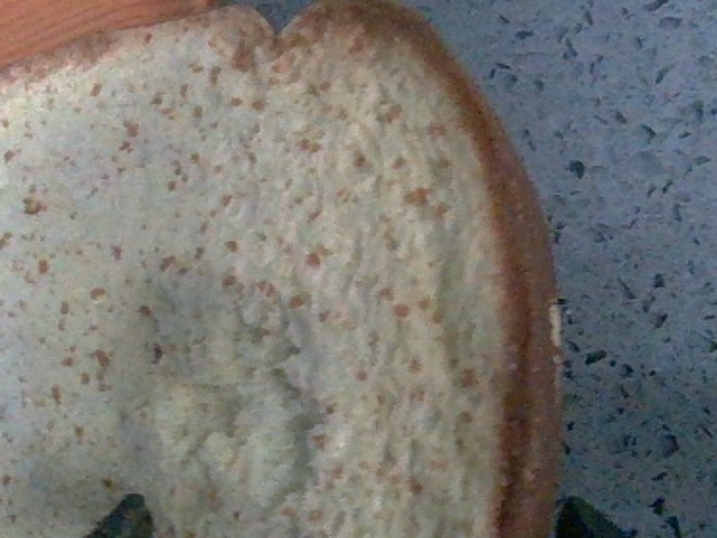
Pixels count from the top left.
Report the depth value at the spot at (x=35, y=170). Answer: It's 121 millimeters away.
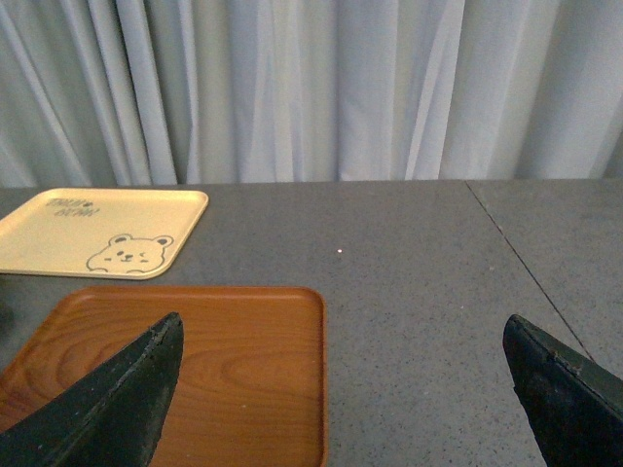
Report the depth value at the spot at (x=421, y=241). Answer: It's 553 millimeters away.
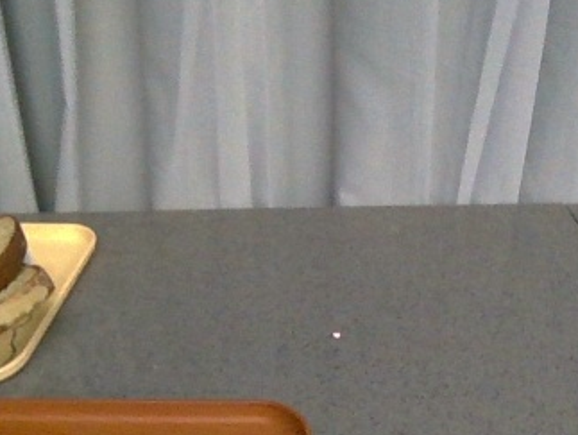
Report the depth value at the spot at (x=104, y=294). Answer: It's 587 millimeters away.
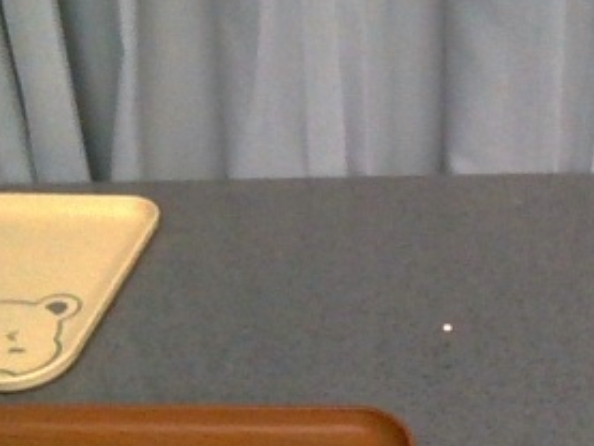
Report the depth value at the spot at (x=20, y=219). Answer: It's 695 millimeters away.
